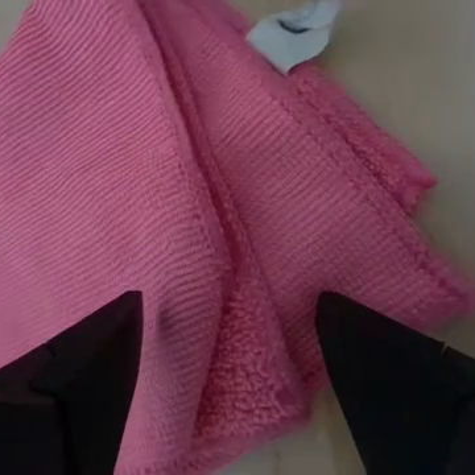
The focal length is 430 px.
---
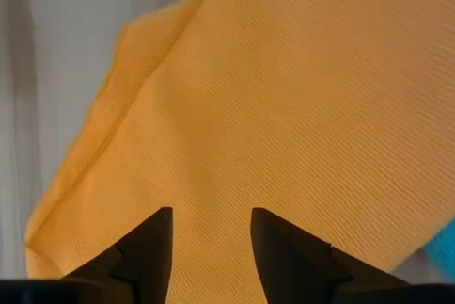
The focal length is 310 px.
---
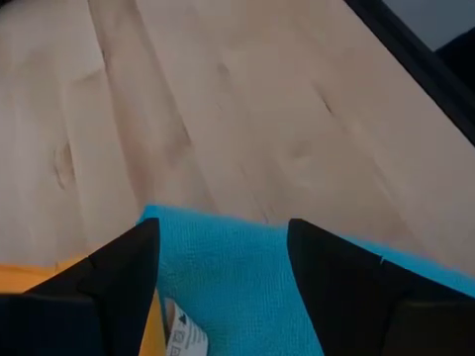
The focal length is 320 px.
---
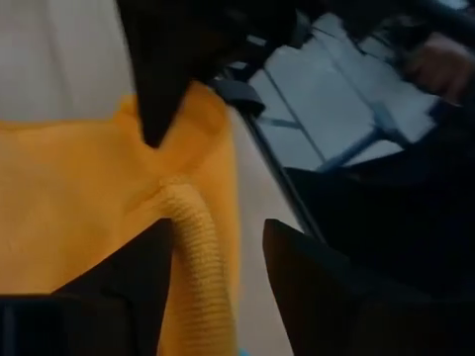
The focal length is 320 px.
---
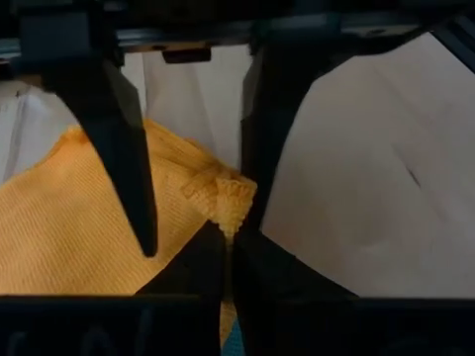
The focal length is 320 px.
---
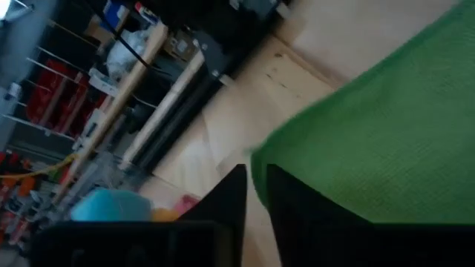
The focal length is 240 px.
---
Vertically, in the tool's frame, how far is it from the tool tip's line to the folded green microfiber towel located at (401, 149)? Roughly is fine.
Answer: Move 5 mm up.
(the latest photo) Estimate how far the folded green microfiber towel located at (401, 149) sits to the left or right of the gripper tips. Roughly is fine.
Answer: Estimate: 76 mm right.
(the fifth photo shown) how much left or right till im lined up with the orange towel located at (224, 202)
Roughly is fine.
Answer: Estimate: 3 mm left.
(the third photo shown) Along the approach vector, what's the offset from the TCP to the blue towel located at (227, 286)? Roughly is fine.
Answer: Estimated 37 mm.
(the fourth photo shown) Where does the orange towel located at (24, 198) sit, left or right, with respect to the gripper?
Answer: It's left for the orange towel located at (24, 198).
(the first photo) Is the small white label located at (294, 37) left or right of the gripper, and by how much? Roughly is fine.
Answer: My estimate is 15 mm right.
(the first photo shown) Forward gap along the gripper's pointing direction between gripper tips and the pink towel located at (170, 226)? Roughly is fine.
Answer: About 16 mm, forward only.
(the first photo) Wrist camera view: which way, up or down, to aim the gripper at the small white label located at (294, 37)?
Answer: Should be up.
